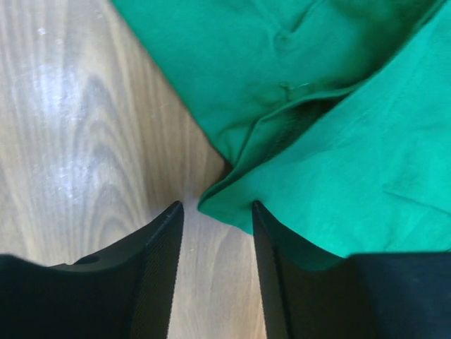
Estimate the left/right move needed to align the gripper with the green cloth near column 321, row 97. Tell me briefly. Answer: I'd say 1.9 in right.
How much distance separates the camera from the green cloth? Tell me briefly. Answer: The depth is 4.8 in.
